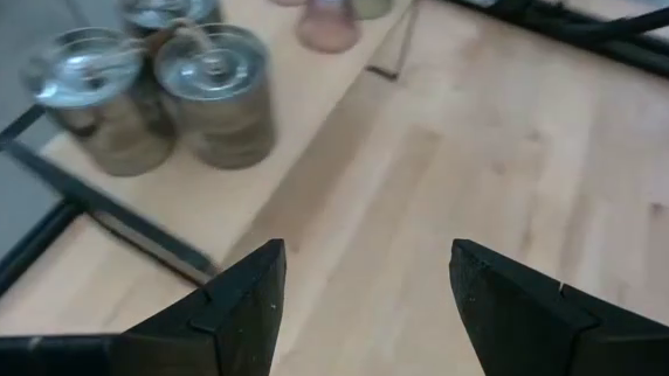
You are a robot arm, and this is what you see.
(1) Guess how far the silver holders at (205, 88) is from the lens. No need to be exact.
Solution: Maybe 26cm.
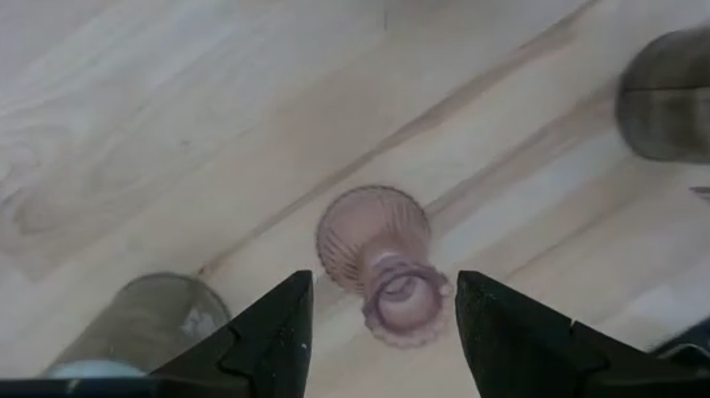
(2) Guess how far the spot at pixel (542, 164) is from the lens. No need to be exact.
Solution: Maybe 26cm.
